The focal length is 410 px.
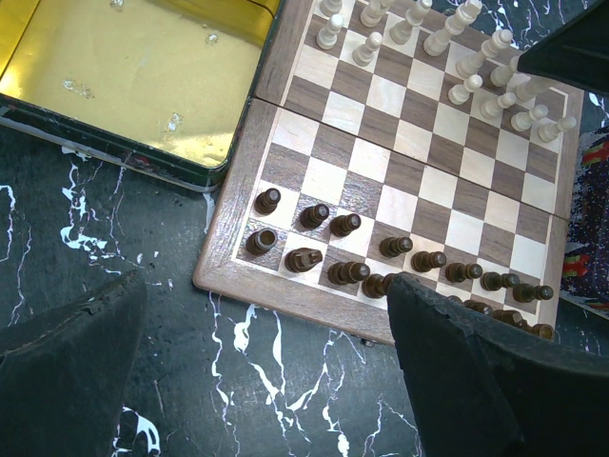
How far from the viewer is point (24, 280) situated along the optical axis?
259mm

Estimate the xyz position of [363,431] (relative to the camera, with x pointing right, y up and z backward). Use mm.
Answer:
(44, -153, -311)

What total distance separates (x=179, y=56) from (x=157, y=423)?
270 mm

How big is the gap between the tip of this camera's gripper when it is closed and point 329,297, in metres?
0.153

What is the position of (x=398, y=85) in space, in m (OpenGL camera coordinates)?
(0.076, 0.117, -0.343)

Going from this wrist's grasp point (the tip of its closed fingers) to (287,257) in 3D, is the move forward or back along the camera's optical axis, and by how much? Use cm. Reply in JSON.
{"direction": "forward", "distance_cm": 13.5}

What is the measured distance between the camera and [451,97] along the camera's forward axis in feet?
1.161

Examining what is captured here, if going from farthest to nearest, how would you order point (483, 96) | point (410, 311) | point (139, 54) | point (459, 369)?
1. point (483, 96)
2. point (139, 54)
3. point (410, 311)
4. point (459, 369)

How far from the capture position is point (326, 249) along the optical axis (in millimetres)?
300

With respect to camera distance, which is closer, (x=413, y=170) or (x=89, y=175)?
(x=89, y=175)

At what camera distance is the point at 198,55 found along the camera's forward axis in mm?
319

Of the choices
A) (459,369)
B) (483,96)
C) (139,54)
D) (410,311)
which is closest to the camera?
(459,369)

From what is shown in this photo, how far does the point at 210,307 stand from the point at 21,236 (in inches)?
5.42

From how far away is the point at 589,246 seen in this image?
1.159ft

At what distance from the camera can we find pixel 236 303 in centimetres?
29.9

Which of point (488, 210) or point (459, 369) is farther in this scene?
point (488, 210)

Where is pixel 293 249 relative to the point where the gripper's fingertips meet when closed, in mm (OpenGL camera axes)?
(6, 4, -144)

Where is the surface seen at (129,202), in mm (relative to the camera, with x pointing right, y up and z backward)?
(-126, 19, -288)

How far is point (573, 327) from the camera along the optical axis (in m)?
0.384

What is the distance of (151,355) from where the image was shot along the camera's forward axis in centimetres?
27.6

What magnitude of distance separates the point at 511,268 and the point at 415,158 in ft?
0.388

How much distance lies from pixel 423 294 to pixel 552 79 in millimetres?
283

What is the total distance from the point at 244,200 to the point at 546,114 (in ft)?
0.857

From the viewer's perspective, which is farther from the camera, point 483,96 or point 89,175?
point 483,96

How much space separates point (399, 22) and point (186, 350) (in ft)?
1.013

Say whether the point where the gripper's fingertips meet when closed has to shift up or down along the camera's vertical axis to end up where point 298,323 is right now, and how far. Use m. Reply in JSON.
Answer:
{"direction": "down", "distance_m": 0.052}

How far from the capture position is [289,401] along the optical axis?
0.979 feet
